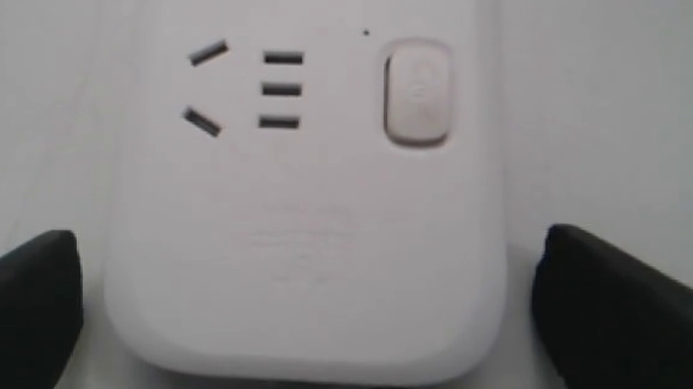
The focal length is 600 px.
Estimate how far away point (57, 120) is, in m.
0.14
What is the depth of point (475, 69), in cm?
11.2
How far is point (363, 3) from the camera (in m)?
0.12
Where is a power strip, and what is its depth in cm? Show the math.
Position in the image: (309, 224)
Edge pixels: (143, 128), (488, 128)
Size in pixels = 488 - 143 = 345 px
Real size ~ 6.4 cm
Depth = focal length * real size / size in pixels = 600 * 6.4 / 345 = 11.1 cm
